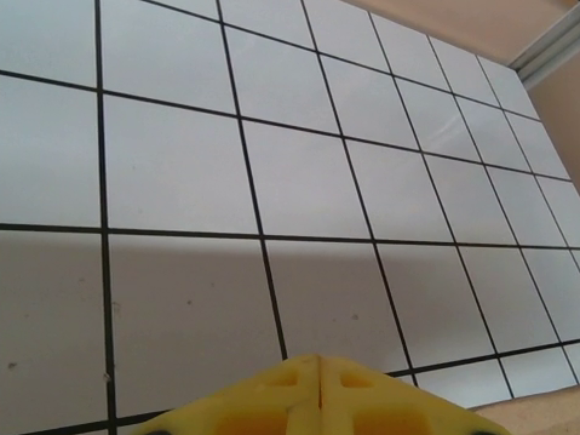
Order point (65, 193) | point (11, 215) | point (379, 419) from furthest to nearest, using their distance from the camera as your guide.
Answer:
point (65, 193) > point (11, 215) > point (379, 419)

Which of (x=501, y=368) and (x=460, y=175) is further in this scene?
(x=460, y=175)

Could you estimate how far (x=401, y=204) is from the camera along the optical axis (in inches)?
16.32

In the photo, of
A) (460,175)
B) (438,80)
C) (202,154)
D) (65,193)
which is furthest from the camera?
(438,80)

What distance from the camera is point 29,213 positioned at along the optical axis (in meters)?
0.254

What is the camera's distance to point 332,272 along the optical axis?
0.340m

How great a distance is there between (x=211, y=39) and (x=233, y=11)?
50 mm

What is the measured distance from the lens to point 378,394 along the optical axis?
74 millimetres

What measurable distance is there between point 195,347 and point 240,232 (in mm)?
82

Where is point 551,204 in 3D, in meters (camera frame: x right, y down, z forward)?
(0.315, -0.016, 0.562)

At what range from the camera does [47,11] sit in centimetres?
31.9

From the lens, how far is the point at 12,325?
0.745ft

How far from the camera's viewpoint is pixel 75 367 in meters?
0.232

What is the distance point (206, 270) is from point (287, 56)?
230 mm

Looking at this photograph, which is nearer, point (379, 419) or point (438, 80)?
point (379, 419)

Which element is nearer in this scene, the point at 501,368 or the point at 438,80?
the point at 501,368

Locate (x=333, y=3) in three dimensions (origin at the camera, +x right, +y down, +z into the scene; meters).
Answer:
(0.048, -0.235, 0.517)

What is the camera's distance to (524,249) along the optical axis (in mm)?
485

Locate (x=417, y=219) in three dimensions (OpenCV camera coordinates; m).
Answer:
(0.112, 0.002, 0.416)

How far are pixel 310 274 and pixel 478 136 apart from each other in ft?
1.076

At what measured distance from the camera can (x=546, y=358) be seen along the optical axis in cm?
41.9

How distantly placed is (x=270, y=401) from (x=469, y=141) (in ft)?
1.685

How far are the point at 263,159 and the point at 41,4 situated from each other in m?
0.180
